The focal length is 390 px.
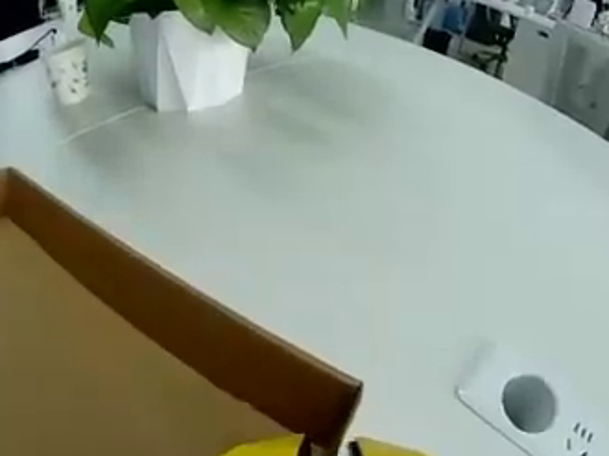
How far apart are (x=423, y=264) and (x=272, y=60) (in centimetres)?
45.4

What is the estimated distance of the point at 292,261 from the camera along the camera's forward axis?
0.270 meters

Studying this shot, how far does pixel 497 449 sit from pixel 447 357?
66 mm

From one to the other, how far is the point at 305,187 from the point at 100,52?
60.2 centimetres

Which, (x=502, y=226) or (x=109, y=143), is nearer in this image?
(x=502, y=226)

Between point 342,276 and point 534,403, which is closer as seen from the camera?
point 534,403

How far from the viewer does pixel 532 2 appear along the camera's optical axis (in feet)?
10.344

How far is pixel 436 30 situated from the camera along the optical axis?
135.09 inches

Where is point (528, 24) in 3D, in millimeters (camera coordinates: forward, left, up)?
(2126, -1526, 1462)

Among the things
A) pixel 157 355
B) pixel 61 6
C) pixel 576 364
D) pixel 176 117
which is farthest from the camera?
pixel 61 6

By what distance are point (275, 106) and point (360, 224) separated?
222mm

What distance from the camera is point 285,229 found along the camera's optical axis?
0.293 m

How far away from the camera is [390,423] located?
0.186 meters

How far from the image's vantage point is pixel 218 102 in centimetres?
44.5

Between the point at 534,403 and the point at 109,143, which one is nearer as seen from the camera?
the point at 534,403

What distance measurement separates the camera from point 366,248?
0.284m

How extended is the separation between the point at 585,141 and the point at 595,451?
21.14 inches

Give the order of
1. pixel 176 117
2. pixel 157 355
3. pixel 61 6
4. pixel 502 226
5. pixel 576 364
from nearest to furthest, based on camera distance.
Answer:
pixel 157 355 < pixel 576 364 < pixel 502 226 < pixel 176 117 < pixel 61 6

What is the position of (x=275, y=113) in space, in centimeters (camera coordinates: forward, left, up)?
(43.8, 3.4, 13.3)

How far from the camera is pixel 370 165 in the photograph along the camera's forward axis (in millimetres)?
369

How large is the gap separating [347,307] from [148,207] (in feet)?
0.593

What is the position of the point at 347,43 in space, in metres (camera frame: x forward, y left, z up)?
(0.705, -0.081, 0.366)

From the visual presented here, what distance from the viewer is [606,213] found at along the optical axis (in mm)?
360
